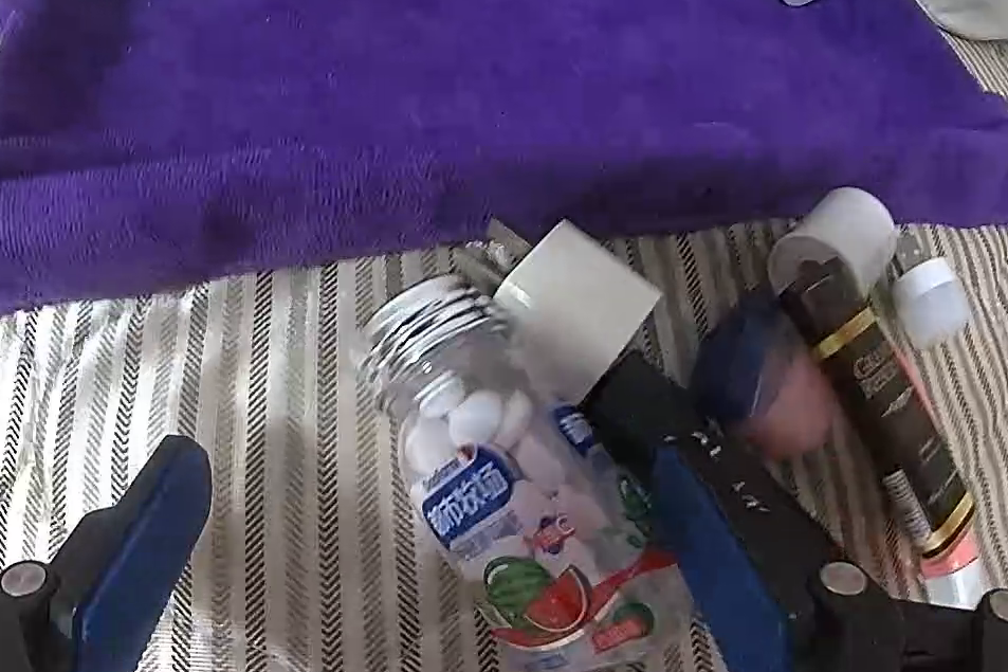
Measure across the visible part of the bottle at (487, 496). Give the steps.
True size ~ 3.4 cm
Endpoints: (430, 533), (592, 431)
Apparent size = sqrt((592 - 430)**2 + (533 - 431)**2) = 191 px
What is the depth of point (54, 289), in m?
0.135
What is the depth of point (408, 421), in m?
0.116
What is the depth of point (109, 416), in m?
0.136
